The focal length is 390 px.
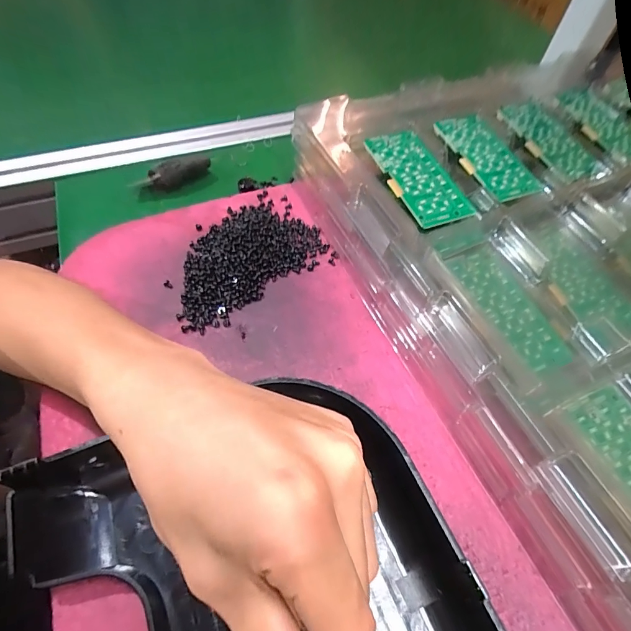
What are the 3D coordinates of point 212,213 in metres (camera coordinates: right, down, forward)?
(-0.089, -0.088, 0.336)

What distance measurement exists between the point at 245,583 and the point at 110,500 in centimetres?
13.1

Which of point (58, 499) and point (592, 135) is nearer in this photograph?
point (58, 499)

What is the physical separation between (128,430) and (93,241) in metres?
0.231

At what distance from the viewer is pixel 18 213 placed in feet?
1.278

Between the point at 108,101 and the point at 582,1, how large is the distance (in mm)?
859

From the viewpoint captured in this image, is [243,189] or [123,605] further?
[243,189]

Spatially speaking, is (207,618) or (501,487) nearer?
(207,618)

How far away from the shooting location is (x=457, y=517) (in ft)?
0.725

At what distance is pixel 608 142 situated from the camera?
33.6 centimetres

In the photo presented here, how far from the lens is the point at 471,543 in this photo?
21.5cm

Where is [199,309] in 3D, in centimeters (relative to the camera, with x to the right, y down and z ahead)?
(-8.5, -0.4, 28.1)

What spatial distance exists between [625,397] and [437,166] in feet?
0.654

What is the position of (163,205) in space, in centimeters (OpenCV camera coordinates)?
(-13.9, -10.1, 35.2)

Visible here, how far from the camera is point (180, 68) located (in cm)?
55.9

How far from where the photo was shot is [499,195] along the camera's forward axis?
291 mm

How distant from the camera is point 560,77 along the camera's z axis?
0.422m

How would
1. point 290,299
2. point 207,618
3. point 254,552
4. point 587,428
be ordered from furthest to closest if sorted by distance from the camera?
point 290,299 > point 587,428 > point 207,618 > point 254,552

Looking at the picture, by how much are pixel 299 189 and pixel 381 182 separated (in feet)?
0.297

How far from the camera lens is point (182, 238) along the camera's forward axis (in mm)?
322

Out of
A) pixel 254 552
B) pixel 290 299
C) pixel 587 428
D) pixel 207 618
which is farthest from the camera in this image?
pixel 290 299

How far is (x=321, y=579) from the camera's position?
0.105 metres

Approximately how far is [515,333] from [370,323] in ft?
0.316
